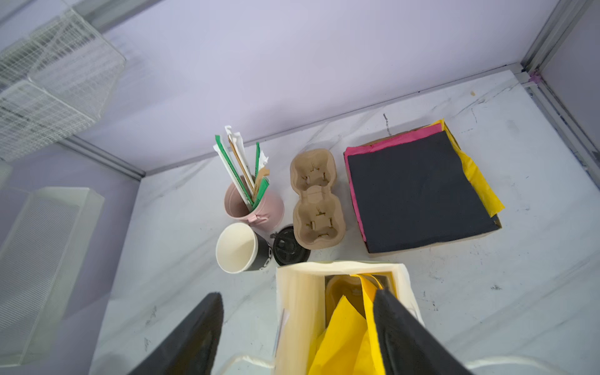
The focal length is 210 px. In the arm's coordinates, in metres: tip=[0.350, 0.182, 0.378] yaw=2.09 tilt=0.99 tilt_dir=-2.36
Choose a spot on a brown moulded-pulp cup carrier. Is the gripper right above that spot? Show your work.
Brown moulded-pulp cup carrier: pixel (319, 224)
Going straight down, the gripper lands at: (364, 297)
Offset right in the image: about -0.074 m
Offset up in the image: about 0.134 m
Image right, in the arm's axes = (cos(yaw), sin(yaw)) = (cos(2.09), sin(2.09)) = (-0.496, 0.868)
Image up, in the arm's axes = (-sin(yaw), cos(yaw)) = (-0.868, -0.496)
Move = offset right * image right + offset up * image up = -0.074 * (-0.496, 0.868) + 0.134 * (-0.868, -0.496) = (-0.080, -0.131) m
New position = tip + move = (0.350, 0.182) + (-0.080, -0.131) = (0.270, 0.051) m
Distance to move = sqrt((-0.080)^2 + (-0.131)^2) = 0.153 m
Lined up (within 0.02 m)? 0.153 >= 0.02, so no
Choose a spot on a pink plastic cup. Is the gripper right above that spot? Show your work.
Pink plastic cup: pixel (265, 217)
Going straight down, the gripper lands at: (364, 297)
Offset right in the image: about -0.171 m
Offset up in the image: about 0.139 m
Image right, in the arm's axes = (cos(yaw), sin(yaw)) = (cos(2.09), sin(2.09)) = (-0.496, 0.868)
Image up, in the arm's axes = (-sin(yaw), cos(yaw)) = (-0.868, -0.496)
Move = offset right * image right + offset up * image up = -0.171 * (-0.496, 0.868) + 0.139 * (-0.868, -0.496) = (-0.036, -0.217) m
New position = tip + move = (0.350, 0.182) + (-0.036, -0.217) = (0.314, -0.035) m
Distance to move = sqrt((-0.036)^2 + (-0.217)^2) = 0.220 m
Lined up (within 0.02 m)? 0.220 >= 0.02, so no
